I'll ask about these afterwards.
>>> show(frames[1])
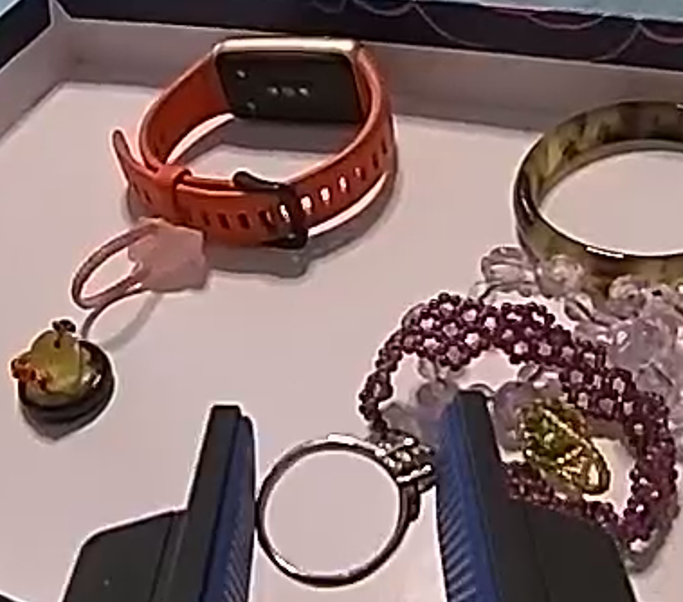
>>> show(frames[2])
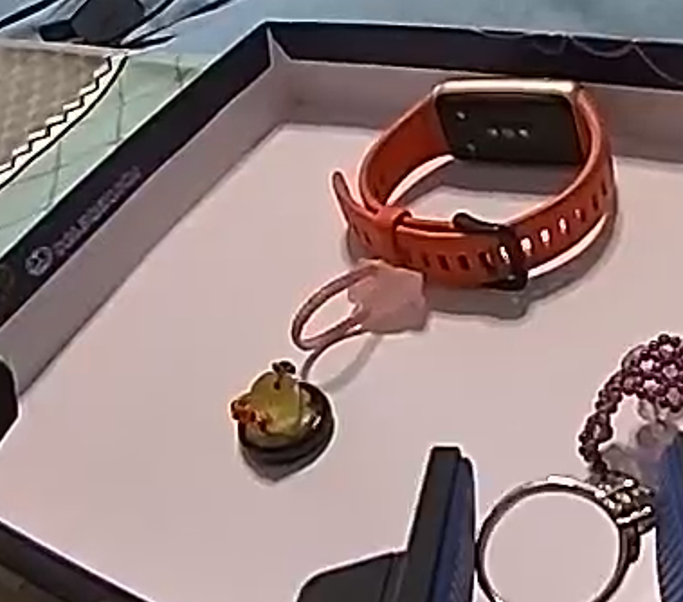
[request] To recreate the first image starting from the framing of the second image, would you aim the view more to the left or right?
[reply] Right
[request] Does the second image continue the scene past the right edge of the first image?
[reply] No
